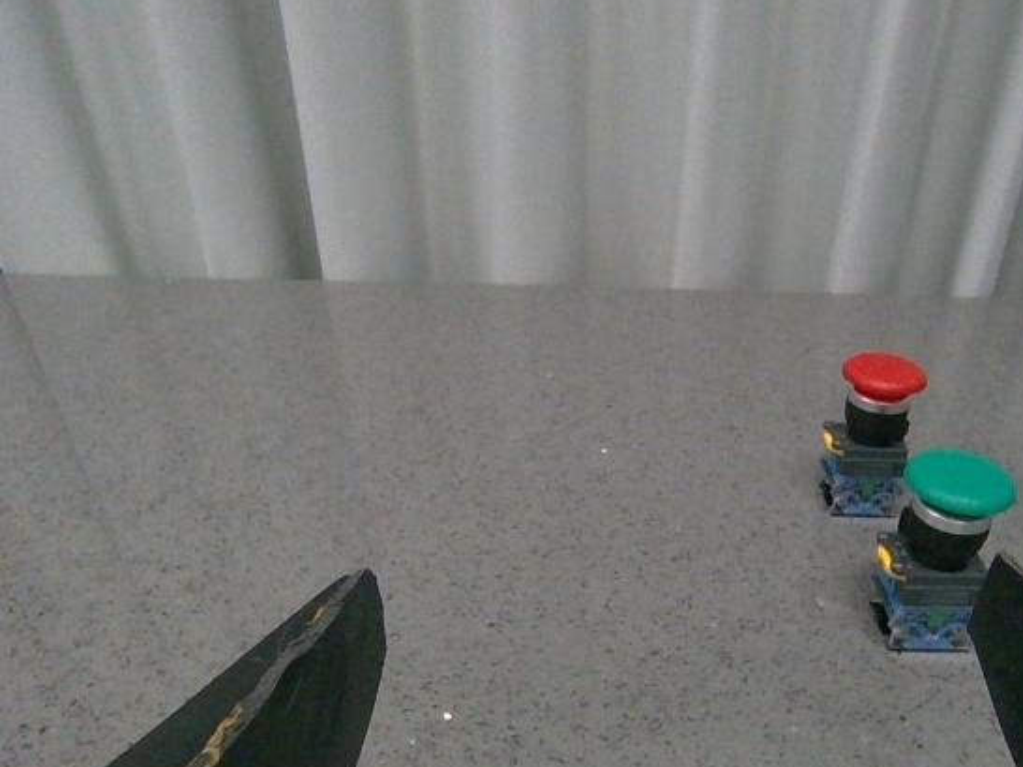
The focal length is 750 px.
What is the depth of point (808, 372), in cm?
52.6
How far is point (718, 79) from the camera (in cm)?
59.5
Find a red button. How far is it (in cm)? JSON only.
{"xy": [885, 377], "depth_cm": 34.1}
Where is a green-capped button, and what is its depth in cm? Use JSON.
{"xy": [963, 484], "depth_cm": 26.6}
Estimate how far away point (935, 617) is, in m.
0.285
